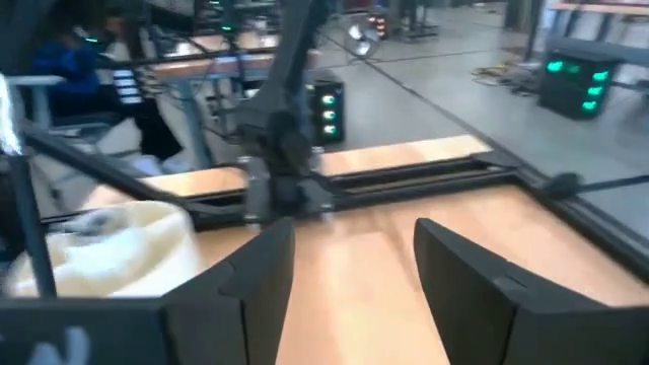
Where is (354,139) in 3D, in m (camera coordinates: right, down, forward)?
(0.245, -0.336, 2.629)

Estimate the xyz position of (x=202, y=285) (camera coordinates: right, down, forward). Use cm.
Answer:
(-2.3, 2.0, 6.3)

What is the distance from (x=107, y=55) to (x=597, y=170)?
292.7 centimetres

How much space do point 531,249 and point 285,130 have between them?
347 millimetres

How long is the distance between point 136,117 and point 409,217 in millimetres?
1998

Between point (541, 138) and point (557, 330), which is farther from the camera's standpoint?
point (541, 138)

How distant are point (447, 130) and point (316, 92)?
3.681 feet

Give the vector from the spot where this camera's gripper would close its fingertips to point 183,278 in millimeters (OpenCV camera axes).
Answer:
(-145, 74, 205)

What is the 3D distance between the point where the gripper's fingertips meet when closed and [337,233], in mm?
353

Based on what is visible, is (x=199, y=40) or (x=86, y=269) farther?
(x=199, y=40)

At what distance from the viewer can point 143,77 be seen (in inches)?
65.14

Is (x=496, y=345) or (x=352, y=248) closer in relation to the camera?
(x=496, y=345)

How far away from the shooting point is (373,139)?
2.61 m

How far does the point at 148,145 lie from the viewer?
6.896 feet

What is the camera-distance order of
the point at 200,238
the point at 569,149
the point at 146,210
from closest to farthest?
the point at 146,210, the point at 200,238, the point at 569,149

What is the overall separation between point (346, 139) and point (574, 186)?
2.18 metres

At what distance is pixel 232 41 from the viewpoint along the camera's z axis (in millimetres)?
1771

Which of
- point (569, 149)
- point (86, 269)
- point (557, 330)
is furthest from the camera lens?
point (569, 149)

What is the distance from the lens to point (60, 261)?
0.29m

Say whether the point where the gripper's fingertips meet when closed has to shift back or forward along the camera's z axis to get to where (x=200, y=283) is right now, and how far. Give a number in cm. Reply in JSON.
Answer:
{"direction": "back", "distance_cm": 4.5}

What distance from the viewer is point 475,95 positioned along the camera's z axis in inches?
134.38

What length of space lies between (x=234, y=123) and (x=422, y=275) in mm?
379

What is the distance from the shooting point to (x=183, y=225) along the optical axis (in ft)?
1.12

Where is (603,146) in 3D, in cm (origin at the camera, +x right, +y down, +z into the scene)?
(203.2, -25.4, 236.7)

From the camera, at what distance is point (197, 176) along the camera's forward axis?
614 mm

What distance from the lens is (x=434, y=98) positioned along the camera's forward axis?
338.4 centimetres

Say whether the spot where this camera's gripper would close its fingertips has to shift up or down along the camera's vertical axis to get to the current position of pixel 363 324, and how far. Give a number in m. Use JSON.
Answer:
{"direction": "down", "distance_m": 0.127}
